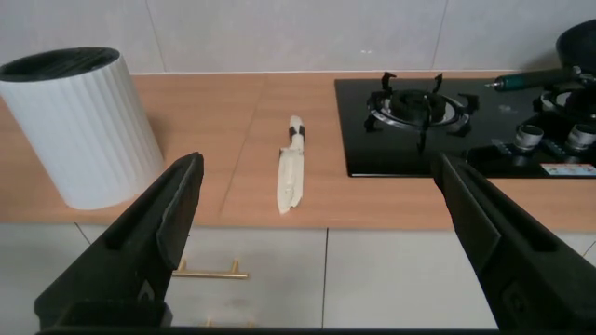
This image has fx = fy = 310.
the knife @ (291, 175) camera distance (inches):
19
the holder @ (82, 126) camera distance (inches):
15
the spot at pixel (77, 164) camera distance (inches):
16
